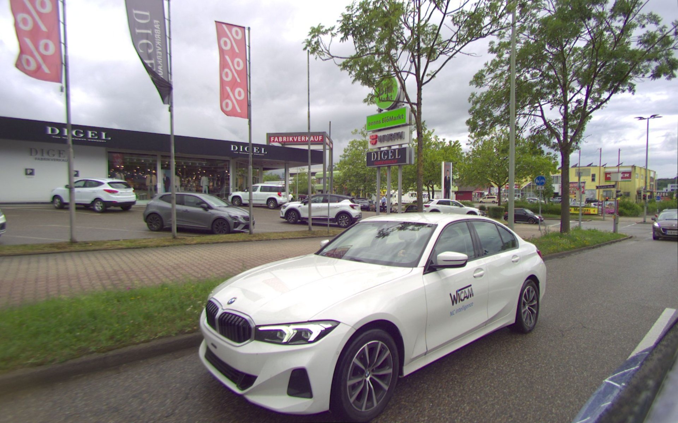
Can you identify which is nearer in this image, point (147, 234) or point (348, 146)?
point (147, 234)

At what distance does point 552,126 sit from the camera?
1827 cm

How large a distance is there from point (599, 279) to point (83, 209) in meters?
22.0

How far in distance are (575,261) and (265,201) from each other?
61.0 ft

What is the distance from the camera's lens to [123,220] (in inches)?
617

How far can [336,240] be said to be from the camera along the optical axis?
14.8ft

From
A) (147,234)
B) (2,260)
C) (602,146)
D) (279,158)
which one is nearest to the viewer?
(2,260)

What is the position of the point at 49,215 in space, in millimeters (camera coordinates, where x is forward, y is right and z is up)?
(15697, -12739, -369)

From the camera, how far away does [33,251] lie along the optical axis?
8.05 meters

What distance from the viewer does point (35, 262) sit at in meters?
7.05

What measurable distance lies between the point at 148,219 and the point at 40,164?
1188cm

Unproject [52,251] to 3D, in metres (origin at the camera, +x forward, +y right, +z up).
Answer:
(8.20, -6.60, -0.98)

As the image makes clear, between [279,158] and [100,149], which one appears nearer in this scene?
[100,149]

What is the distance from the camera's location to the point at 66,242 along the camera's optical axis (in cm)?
884

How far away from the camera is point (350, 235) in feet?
14.7

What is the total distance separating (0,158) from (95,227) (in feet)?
36.1

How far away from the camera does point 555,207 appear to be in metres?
49.4

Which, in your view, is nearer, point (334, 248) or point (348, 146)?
point (334, 248)

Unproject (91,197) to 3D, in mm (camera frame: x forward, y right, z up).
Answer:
(17813, -12336, 504)

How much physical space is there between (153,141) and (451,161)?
26513mm

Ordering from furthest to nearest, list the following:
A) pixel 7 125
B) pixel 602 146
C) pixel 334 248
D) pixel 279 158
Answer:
pixel 602 146 > pixel 279 158 > pixel 7 125 > pixel 334 248

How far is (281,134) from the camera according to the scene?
27.2 meters

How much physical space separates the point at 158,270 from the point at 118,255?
2178mm
